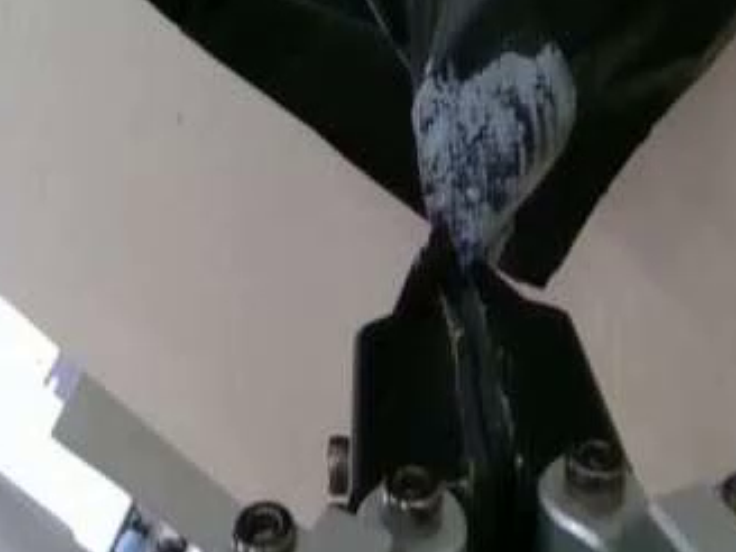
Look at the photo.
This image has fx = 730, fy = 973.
Query: the depth at the point at (600, 234) in cm?
Result: 47.1 centimetres
Query: Give me the depth of the point at (182, 90). Use cm.
Result: 51.1 centimetres
Query: In the actual world, the point at (115, 138) is how far from the point at (182, 90) in cm?
Result: 7.4 centimetres
